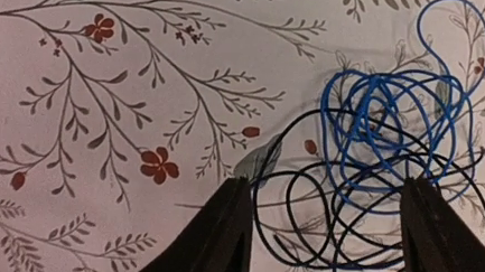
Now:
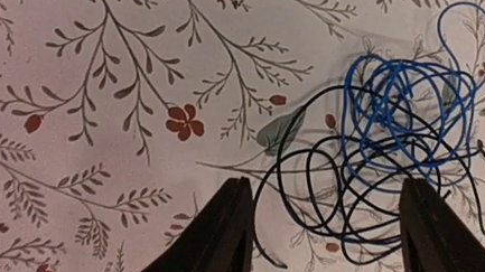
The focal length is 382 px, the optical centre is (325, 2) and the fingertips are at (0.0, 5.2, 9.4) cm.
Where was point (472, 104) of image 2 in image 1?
[468, 107]
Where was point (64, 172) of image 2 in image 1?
[52, 225]
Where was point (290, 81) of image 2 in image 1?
[262, 110]
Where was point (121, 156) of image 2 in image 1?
[102, 204]
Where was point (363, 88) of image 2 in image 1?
[342, 109]
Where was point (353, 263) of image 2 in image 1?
out of view
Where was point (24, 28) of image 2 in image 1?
out of view
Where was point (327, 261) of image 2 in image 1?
out of view
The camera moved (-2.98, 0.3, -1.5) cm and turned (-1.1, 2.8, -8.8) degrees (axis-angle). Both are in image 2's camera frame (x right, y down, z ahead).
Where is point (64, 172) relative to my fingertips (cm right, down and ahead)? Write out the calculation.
Match in image 1: (52, 225)
Lens distortion: too large to triangulate
Depth ≈ 14.2 cm
Right of the camera ≈ -12.6 cm
Down from the camera ≈ 8.2 cm
From the fingertips = (right, down, depth) - fingertips = (-12.6, 8.2, 14.2) - (0.0, 5.2, 9.4) = (-12.6, 3.0, 4.8) cm
Between the fingers? no
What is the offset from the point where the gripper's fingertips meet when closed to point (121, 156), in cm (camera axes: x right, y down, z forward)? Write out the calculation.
Match in image 1: (102, 204)
Lens distortion: too large to triangulate
Depth ≈ 15.6 cm
Right of the camera ≈ -9.8 cm
Down from the camera ≈ 7.4 cm
From the fingertips = (right, down, depth) - fingertips = (-9.8, 7.4, 15.6) - (0.0, 5.2, 9.4) = (-9.8, 2.2, 6.2) cm
Between the fingers? no
